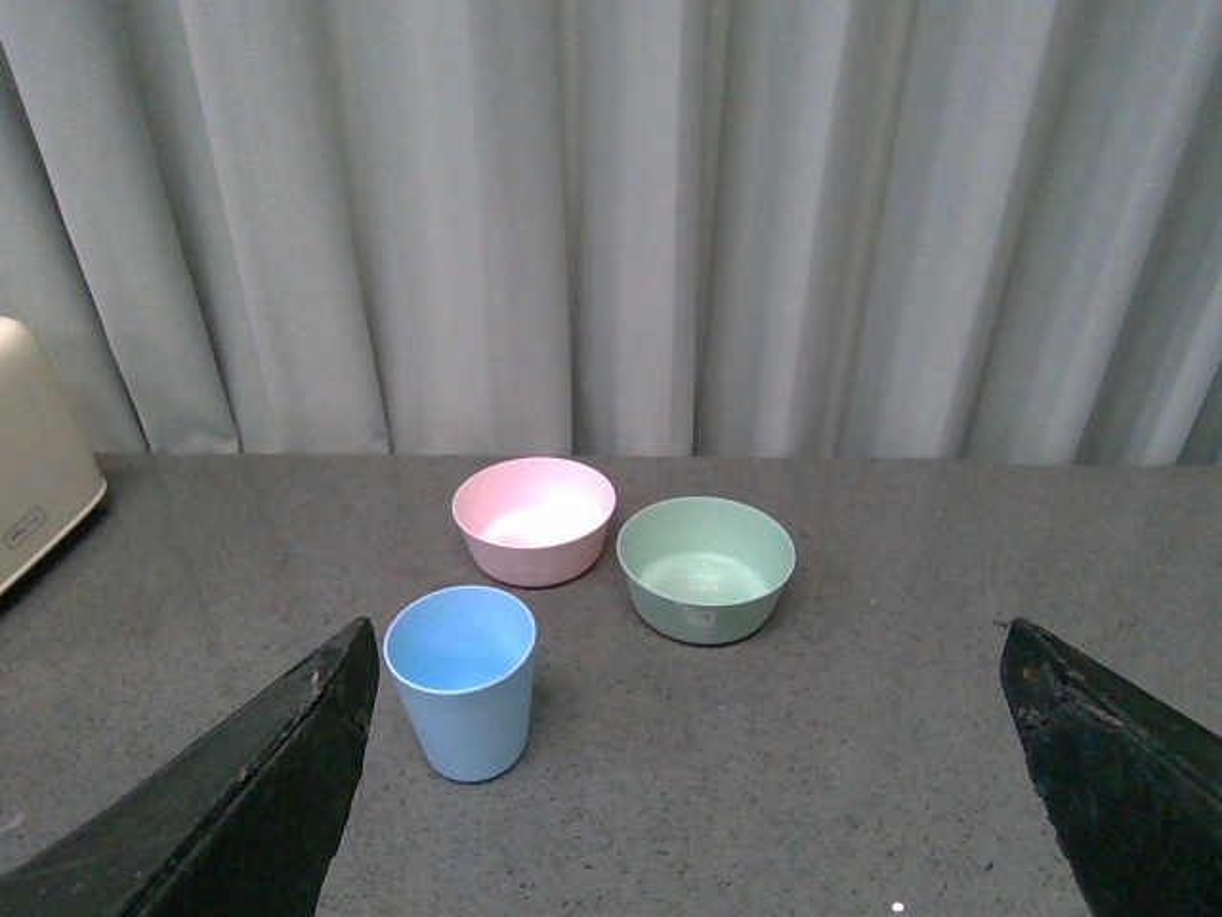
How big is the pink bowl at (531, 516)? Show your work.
Real span: about 11.4 cm
Edges: (455, 521), (608, 521)
Apparent span = 608 - 455 = 153 px
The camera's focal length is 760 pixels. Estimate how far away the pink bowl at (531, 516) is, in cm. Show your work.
Depth = focal length * real span / apparent span = 760 * 11.4 / 153 = 56.6 cm
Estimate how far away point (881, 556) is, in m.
0.581
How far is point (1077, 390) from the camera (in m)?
0.682
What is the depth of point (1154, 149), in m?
0.572
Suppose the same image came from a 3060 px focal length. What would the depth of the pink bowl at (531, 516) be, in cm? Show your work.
Depth = focal length * real span / apparent span = 3060 * 11.4 / 153 = 228.0 cm
